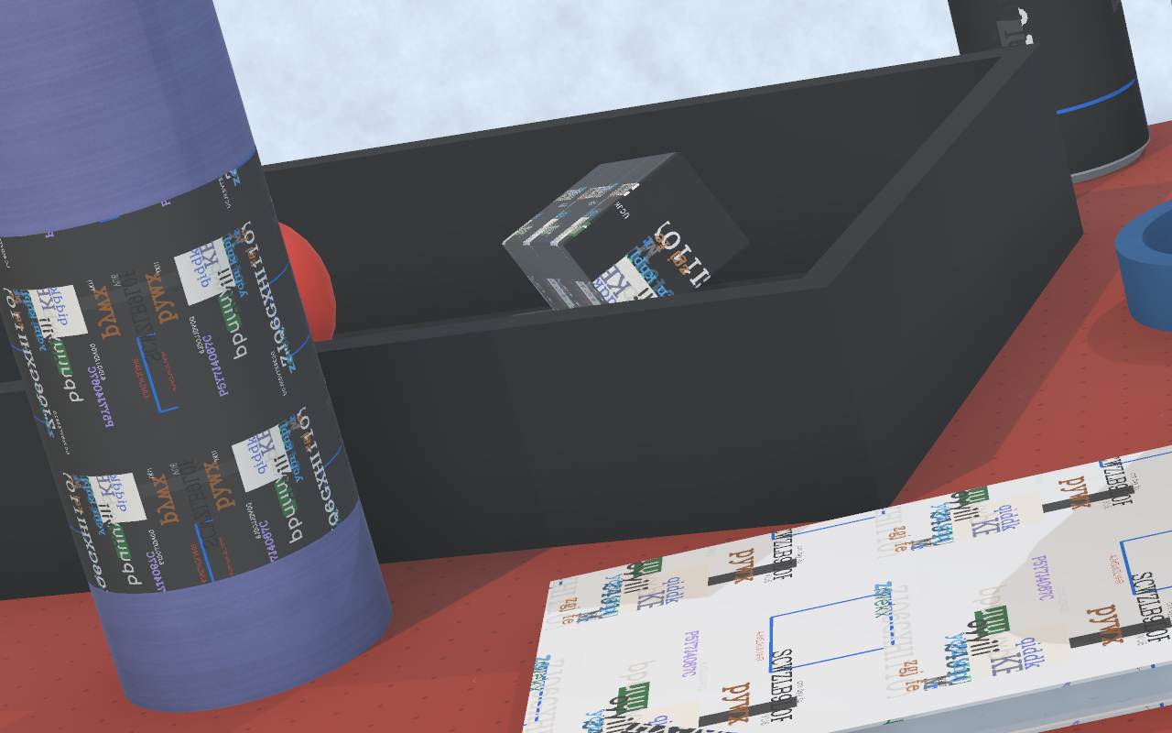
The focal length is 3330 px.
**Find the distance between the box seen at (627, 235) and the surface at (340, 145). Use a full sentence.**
A string stretched from the box seen at (627, 235) to the surface at (340, 145) would measure 300.1 cm.

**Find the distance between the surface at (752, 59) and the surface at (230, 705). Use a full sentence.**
A string stretched from the surface at (752, 59) to the surface at (230, 705) would measure 304.4 cm.

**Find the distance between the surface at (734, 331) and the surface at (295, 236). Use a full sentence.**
A string stretched from the surface at (734, 331) to the surface at (295, 236) would measure 30.9 cm.

